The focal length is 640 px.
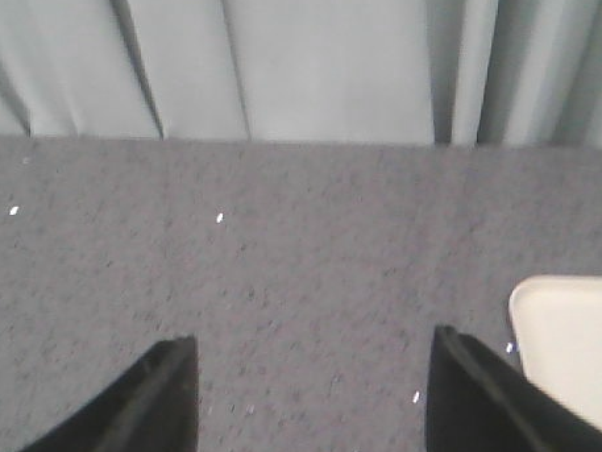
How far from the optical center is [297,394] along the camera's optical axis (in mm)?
446

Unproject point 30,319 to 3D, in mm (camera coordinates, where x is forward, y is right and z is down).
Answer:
(497, -205, 71)

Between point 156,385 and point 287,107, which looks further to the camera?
point 287,107

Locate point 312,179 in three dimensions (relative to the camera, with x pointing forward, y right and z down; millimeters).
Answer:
(614, 11, -44)

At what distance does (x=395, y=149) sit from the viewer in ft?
2.120

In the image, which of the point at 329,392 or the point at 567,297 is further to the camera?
the point at 567,297

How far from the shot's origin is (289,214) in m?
0.579

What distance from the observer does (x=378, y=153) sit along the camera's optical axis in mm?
641

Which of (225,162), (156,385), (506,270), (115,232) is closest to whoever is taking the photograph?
(156,385)

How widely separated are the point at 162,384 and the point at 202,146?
57.3 cm

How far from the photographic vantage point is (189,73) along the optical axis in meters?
0.603

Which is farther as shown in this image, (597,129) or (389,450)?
(597,129)

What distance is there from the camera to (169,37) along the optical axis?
0.575 meters

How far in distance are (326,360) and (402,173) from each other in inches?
8.92

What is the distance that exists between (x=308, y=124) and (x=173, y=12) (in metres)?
0.170

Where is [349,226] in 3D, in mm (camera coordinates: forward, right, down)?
(566, 43, 0)

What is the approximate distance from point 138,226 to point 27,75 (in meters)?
0.197

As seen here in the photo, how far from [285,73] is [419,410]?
33.9cm

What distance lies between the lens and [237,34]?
1.954 feet

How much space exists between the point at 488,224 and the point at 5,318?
1.313 feet

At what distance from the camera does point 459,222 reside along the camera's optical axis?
566 mm

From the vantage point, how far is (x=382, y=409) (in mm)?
435

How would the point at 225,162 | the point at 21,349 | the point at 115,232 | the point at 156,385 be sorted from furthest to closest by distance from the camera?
1. the point at 225,162
2. the point at 115,232
3. the point at 21,349
4. the point at 156,385
